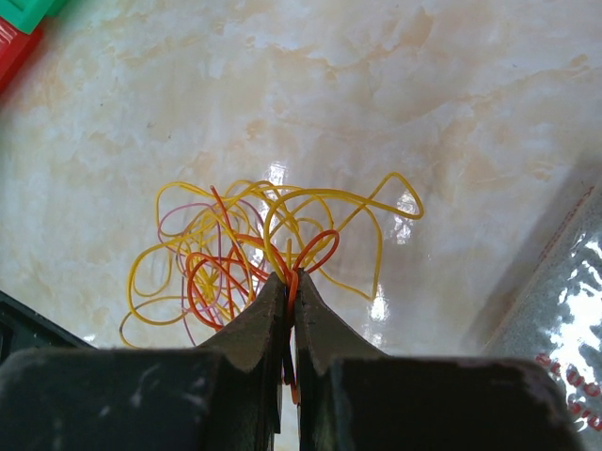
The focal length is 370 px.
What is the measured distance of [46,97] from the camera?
0.335 m

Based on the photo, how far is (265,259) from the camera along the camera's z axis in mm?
240

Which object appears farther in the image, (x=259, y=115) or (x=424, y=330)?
(x=259, y=115)

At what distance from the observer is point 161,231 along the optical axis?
11.06 inches

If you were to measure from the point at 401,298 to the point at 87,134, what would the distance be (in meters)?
0.287

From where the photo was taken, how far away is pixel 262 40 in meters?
0.238

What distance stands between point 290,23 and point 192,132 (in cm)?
10.0

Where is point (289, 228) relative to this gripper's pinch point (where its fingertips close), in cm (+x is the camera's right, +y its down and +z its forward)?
(-0.4, -2.0, 8.6)

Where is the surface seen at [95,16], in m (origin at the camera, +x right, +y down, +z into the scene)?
(-0.172, -0.177, 0.304)

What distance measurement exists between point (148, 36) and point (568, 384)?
1.110 ft

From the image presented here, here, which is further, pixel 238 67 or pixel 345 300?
pixel 238 67

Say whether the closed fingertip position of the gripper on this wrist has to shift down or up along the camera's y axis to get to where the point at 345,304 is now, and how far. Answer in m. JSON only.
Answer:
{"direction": "down", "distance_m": 0.026}

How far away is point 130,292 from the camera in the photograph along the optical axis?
29.8cm

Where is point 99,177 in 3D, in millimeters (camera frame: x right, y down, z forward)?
(-170, -43, 308)

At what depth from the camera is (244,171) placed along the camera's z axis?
0.248 m

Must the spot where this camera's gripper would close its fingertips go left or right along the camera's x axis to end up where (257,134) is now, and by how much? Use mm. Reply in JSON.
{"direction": "left", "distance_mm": 25}

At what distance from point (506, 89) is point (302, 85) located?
0.113 metres

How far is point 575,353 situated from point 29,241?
1.412 ft

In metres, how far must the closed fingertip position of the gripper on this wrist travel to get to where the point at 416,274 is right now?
0.086

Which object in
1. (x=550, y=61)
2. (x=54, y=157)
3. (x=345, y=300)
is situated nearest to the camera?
(x=550, y=61)

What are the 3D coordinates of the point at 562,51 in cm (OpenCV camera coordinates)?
(12.3, -8.4, 17.1)

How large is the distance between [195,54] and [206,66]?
1.4 centimetres

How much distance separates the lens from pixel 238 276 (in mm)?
251

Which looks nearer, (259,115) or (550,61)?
(550,61)

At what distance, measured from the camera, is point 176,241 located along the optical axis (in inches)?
10.77

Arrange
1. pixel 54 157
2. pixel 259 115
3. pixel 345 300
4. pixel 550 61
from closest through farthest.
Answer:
pixel 550 61 < pixel 345 300 < pixel 259 115 < pixel 54 157

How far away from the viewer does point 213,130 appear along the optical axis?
257mm
